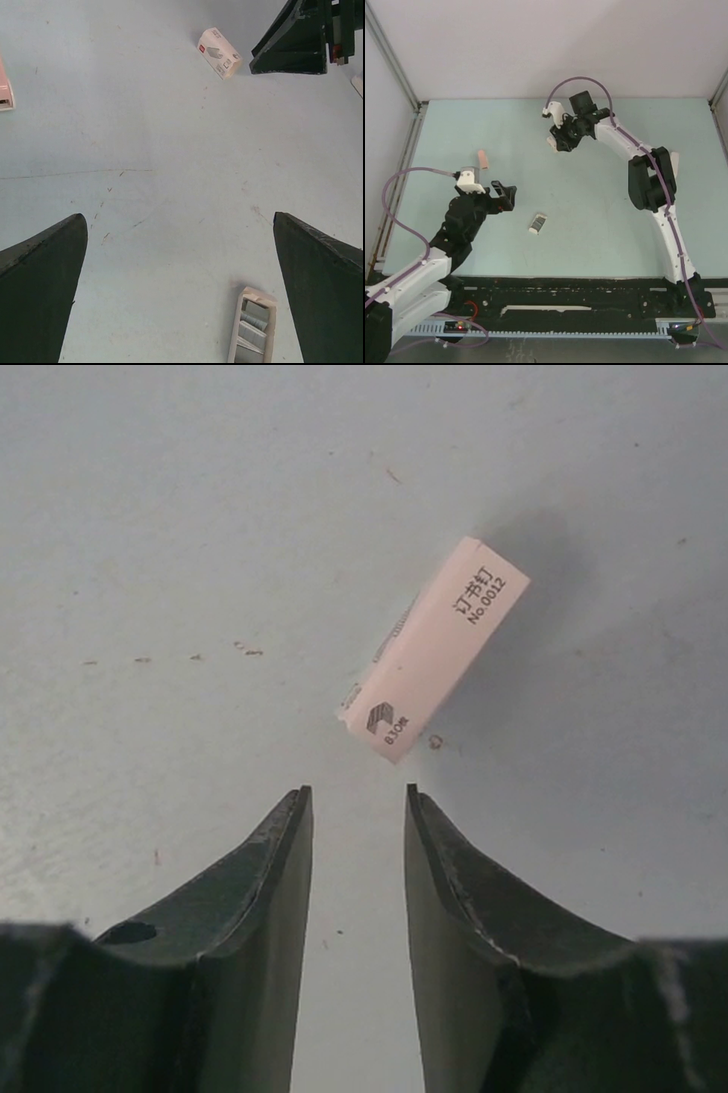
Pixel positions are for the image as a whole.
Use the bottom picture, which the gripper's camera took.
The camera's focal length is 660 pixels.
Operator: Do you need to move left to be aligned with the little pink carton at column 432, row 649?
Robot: Nope
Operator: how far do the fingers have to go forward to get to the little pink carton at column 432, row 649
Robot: Looks like 2.9 centimetres.
